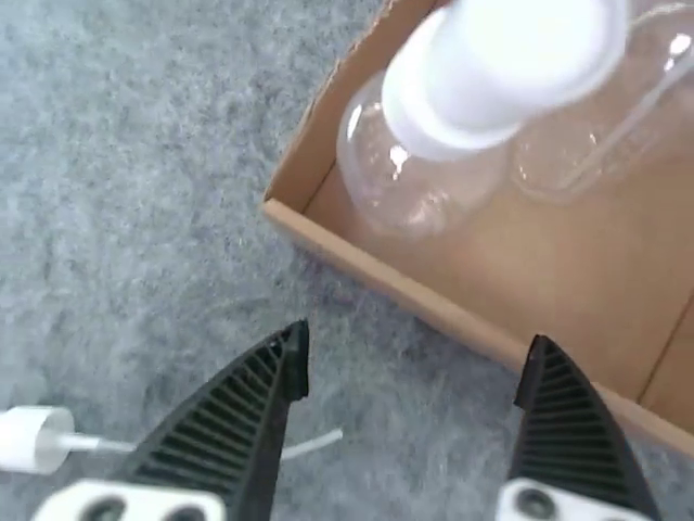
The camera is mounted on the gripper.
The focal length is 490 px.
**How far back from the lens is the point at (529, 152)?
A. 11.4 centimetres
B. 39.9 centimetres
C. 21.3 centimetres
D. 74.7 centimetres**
C

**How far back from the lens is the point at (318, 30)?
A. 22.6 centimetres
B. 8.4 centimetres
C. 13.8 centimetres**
A

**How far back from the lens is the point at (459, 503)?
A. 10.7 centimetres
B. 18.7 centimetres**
B

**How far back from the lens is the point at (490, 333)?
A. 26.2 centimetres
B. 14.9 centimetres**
B

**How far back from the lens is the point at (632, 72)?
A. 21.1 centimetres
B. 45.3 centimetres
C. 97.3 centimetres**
A

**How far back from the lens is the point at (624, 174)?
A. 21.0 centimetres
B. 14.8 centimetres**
A

